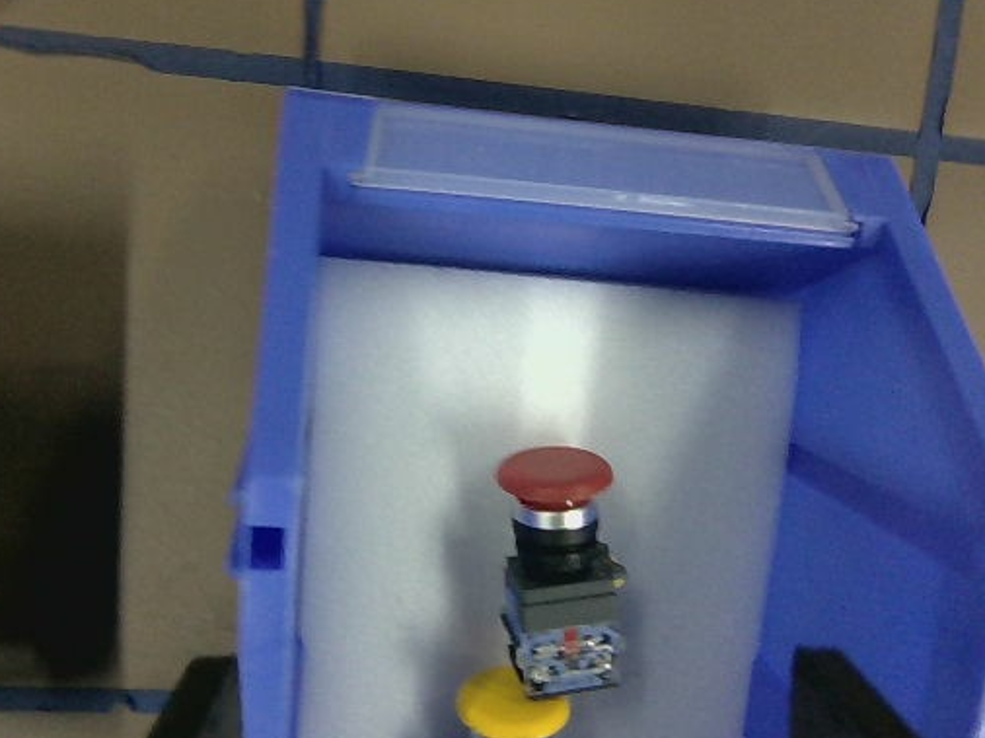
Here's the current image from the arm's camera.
how far in front of the tool tip is the red button at (x=549, y=478), along the approach
(in inches) No need to be exact. Reply in plain English.
5 inches from the fingertips.
does the gripper need to shift left to line up with the red button at (x=549, y=478)
True or false?
false
